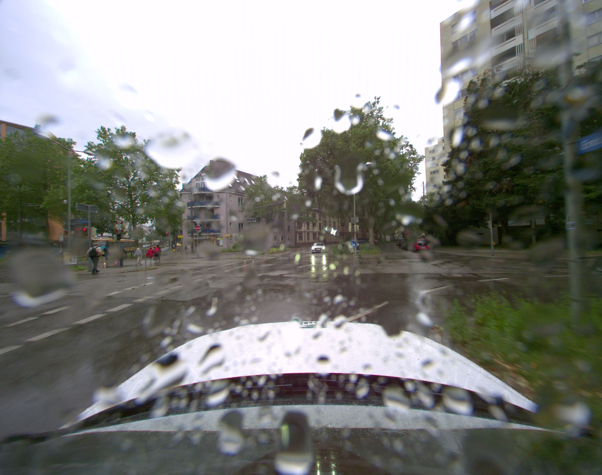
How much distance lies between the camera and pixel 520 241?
3235cm

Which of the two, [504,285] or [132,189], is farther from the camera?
[132,189]

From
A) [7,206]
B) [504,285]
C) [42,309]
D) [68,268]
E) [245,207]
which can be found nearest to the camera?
[42,309]

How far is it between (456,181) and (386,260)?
17.6m

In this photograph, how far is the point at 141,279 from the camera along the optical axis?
934 centimetres

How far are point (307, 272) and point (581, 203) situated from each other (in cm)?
2266

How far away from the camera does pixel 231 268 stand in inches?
844

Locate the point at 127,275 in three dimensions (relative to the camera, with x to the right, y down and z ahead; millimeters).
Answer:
(-8346, 1834, 10560)

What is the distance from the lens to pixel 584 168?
17.0 metres

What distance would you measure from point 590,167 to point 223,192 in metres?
47.9

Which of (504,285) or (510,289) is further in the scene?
(504,285)

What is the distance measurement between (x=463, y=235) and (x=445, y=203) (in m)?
7.00

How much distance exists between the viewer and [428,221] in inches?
1304

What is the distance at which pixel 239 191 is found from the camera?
48326 mm

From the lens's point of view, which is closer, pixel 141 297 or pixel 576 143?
pixel 576 143

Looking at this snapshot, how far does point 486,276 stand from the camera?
27.5ft

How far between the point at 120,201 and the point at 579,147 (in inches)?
1572

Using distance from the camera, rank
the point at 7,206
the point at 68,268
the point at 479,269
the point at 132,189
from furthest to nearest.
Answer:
the point at 7,206 > the point at 132,189 > the point at 68,268 > the point at 479,269

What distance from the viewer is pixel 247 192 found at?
158ft

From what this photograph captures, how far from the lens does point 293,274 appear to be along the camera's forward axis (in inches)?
381

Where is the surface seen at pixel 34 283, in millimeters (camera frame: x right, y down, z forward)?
(-11971, 2047, 9943)

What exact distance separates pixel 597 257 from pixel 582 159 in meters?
9.44

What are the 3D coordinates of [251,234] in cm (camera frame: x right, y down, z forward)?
(-528, -19, 2216)
